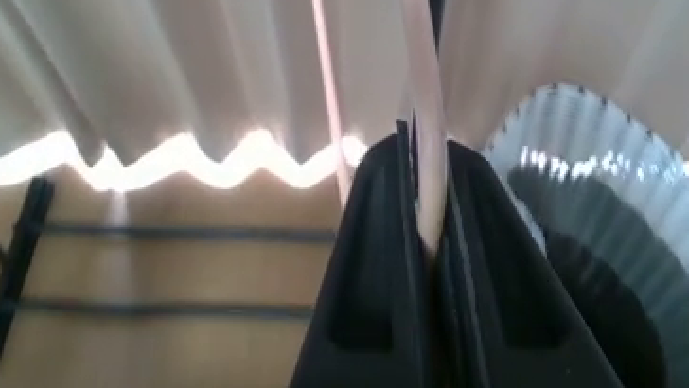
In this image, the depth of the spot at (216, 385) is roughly 104 cm.
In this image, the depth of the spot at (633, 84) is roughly 105 cm.
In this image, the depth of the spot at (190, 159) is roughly 122 cm.
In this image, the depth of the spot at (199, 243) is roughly 115 cm.
